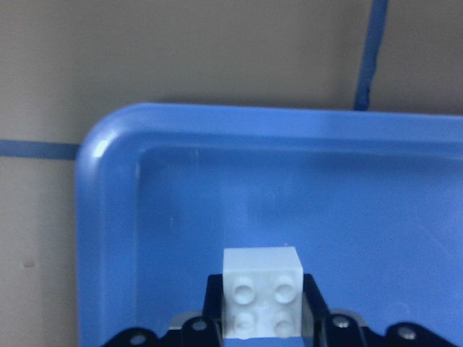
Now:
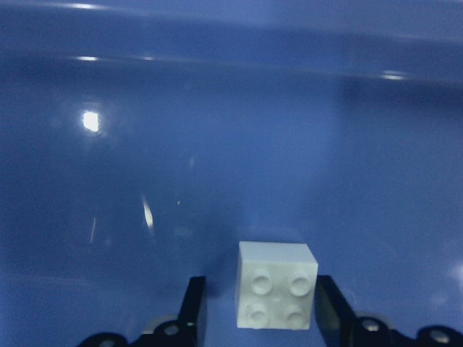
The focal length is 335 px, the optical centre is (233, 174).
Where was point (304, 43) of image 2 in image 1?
[421, 162]
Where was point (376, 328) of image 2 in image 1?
on the gripper
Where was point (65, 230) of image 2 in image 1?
hidden
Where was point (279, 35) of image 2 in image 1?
[405, 158]
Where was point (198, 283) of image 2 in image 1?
on the gripper
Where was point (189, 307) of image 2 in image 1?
on the gripper
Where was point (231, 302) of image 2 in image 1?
hidden
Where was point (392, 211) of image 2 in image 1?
out of view
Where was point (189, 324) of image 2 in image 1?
on the gripper
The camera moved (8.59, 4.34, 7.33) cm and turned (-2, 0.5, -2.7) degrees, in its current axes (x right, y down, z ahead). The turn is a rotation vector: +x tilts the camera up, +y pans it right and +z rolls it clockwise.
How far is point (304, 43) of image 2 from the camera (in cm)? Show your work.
Same point in image 1: (421, 162)
Lens distortion: small
With the camera's turn undone = (421, 162) rotated by (2, -0.5, 2.7) degrees = (418, 159)
Shift in y = 159 - 43 = 116 px
Pixels from centre = 159 - 174 = -15 px
Depth = (focal length * move down - pixels from centre * move ahead) / shift = (335 * 4.34 - (-15) * 7.33) / 116 = (1453.9 - (-109.95)) / 116 = 1563.85 / 116 = 13.5 cm
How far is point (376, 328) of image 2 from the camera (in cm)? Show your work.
Same point in image 1: it moves with the camera, so can't triangulate
Depth by eye ≈ 10.8 cm
